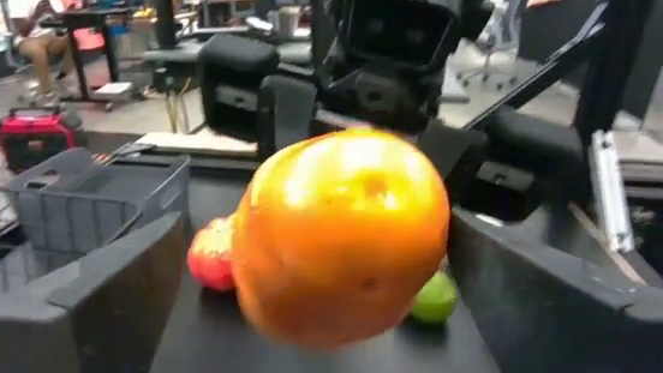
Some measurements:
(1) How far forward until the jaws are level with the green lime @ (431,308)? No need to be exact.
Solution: 7 inches
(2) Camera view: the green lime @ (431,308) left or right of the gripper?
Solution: right
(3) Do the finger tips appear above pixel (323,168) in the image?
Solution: no
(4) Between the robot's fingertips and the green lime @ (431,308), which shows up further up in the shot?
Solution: the robot's fingertips
